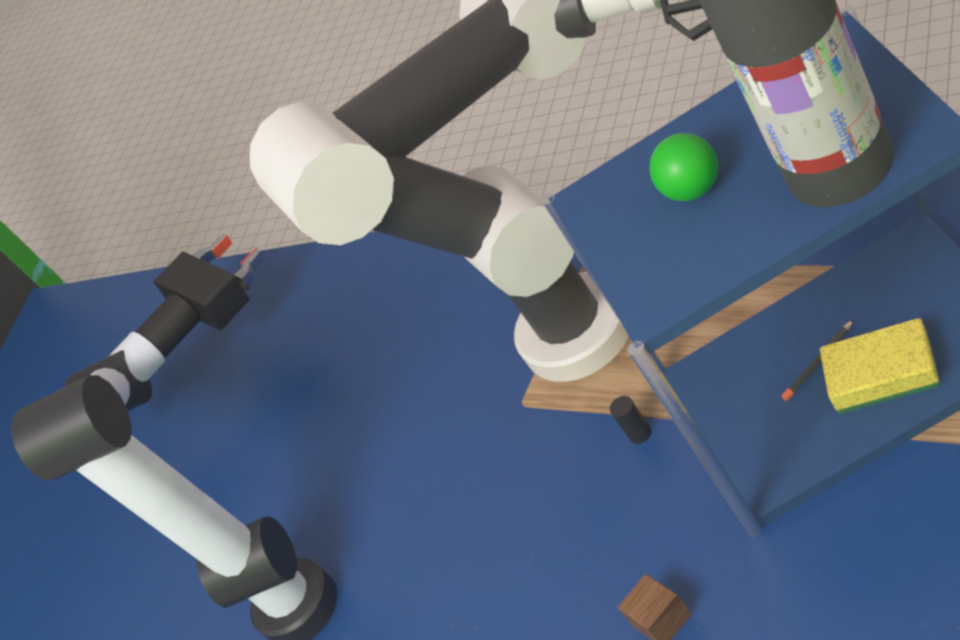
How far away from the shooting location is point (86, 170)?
3871 millimetres

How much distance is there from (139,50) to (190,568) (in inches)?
111.00

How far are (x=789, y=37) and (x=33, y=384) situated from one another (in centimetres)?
138.2

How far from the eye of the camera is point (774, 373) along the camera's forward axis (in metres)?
1.41

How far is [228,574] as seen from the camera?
1429mm

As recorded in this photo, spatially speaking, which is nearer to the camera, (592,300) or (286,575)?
(286,575)

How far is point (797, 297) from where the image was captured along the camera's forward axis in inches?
57.34

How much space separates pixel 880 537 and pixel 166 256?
2445mm

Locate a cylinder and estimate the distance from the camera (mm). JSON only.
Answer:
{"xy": [630, 419], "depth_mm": 1427}

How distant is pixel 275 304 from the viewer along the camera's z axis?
74.63 inches

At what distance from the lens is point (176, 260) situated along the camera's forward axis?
180.8 centimetres

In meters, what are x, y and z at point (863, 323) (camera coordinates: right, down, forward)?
(0.375, 0.003, 1.396)

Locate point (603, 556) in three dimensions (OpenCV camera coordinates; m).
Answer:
(0.120, 0.230, 1.389)

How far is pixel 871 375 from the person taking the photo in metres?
1.32

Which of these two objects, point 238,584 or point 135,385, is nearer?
point 238,584

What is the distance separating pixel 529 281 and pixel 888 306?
1.161 feet

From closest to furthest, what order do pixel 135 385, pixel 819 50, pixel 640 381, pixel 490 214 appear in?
pixel 819 50 → pixel 490 214 → pixel 640 381 → pixel 135 385

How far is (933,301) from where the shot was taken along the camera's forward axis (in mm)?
1373

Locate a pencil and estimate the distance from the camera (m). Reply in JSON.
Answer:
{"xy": [814, 364], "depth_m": 1.385}
